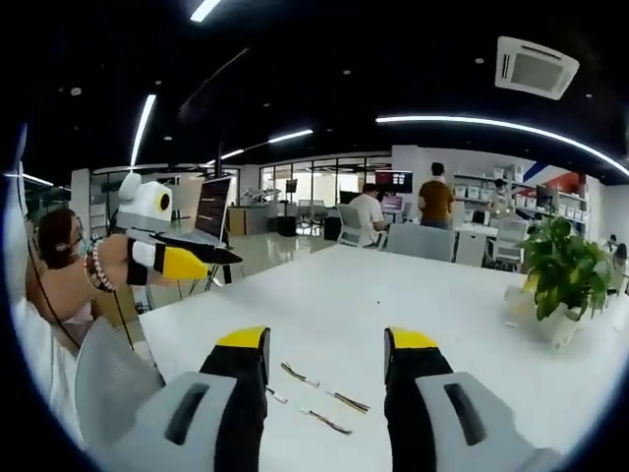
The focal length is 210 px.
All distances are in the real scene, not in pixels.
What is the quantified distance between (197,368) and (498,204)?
443.0 cm

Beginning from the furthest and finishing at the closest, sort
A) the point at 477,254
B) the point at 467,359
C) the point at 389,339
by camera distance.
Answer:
the point at 477,254 → the point at 467,359 → the point at 389,339

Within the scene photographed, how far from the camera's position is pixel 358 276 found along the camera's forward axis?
83.2 cm

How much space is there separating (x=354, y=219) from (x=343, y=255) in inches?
54.92

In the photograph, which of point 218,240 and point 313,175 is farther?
point 313,175

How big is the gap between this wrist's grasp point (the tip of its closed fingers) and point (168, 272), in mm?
167

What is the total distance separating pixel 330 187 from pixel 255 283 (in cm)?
530.4

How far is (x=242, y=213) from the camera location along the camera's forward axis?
494.5 cm

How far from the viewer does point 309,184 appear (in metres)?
5.786

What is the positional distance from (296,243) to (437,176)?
3.124m

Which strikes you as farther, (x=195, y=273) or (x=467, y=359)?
(x=467, y=359)

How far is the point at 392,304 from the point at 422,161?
5.392 meters

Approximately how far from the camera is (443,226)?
2.178m

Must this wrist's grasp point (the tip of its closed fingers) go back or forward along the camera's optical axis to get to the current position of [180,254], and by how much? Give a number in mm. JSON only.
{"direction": "forward", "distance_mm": 35}

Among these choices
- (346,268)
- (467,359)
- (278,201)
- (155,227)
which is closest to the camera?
(155,227)

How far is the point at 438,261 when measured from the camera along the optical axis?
1035 millimetres

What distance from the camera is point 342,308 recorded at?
591 millimetres

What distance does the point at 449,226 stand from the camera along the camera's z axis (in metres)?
2.194

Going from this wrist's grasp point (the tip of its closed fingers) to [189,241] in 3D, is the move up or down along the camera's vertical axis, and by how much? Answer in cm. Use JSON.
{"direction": "up", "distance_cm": 5.3}

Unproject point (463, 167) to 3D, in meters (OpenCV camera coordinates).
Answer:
(3.609, -1.836, 4.201)

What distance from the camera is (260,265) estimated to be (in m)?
3.137

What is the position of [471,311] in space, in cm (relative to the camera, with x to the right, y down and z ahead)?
(47.9, 23.1, 51.4)

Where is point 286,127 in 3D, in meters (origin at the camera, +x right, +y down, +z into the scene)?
(-0.804, -2.519, 4.149)

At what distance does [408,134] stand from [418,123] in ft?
2.203

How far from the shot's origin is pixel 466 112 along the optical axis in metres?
2.518

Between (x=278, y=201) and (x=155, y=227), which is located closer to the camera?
(x=155, y=227)

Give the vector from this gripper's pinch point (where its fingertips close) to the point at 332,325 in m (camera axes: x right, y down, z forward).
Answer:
(0.015, 0.167, 0.375)
